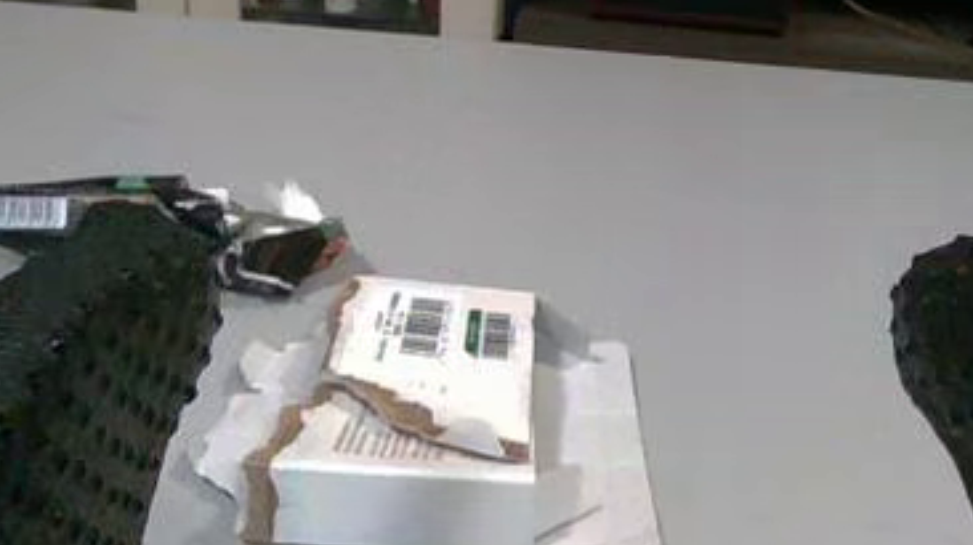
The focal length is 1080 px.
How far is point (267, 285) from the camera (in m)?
0.364
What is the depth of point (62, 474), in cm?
7.1
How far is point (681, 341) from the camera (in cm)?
35.0
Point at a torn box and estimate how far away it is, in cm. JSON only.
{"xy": [450, 421], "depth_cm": 26.8}
